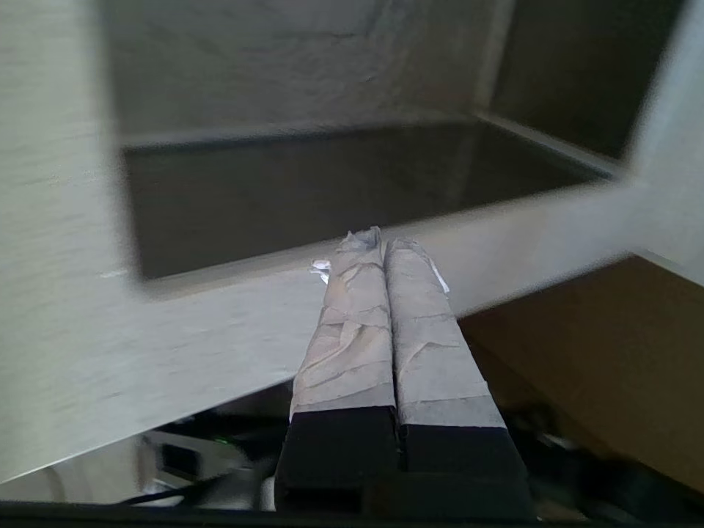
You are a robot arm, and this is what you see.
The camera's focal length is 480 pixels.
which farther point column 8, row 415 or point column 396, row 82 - point column 396, row 82
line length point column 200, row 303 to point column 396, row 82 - 0.42 m
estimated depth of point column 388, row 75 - 0.57 m
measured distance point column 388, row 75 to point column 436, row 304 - 0.52 m
